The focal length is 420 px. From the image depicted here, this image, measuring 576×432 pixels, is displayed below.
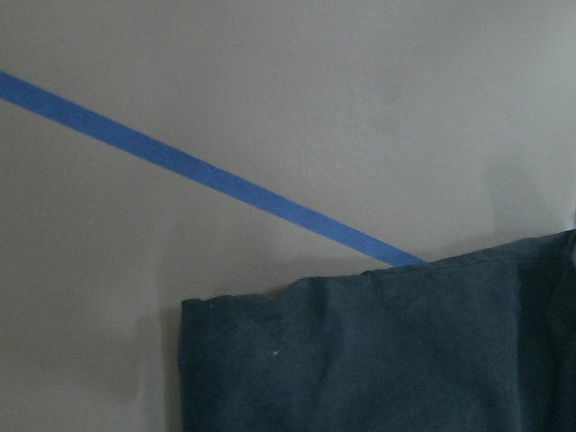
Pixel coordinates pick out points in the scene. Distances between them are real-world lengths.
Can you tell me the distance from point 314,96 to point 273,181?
0.169ft

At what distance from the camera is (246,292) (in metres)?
0.190

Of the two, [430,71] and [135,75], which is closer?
[135,75]

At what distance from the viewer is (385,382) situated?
8.10 inches

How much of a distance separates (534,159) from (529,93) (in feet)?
0.152

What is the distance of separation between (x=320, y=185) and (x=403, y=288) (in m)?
0.067

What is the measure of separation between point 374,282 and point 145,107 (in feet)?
0.439

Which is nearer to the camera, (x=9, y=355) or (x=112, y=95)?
(x=9, y=355)

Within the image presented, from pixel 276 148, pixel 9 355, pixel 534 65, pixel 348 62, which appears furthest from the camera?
pixel 534 65

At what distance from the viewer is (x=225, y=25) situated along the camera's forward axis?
0.199 m

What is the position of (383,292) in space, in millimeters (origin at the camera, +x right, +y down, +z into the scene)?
(48, 37, 209)

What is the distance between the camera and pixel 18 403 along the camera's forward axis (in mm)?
153

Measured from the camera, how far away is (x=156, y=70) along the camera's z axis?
184 millimetres

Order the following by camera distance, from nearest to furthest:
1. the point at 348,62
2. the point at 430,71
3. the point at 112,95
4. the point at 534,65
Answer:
the point at 112,95, the point at 348,62, the point at 430,71, the point at 534,65

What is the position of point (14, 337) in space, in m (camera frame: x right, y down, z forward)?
(-0.101, 0.044, 0.154)

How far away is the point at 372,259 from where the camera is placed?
22.1cm

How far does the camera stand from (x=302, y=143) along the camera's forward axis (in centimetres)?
21.0

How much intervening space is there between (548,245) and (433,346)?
105 millimetres

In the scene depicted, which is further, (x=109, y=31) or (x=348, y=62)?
(x=348, y=62)

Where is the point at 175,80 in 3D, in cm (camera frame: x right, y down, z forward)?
(-5.1, -6.2, 18.7)

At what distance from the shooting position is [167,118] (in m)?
0.184

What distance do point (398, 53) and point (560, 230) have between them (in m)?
0.168

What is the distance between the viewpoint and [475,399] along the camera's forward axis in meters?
0.225
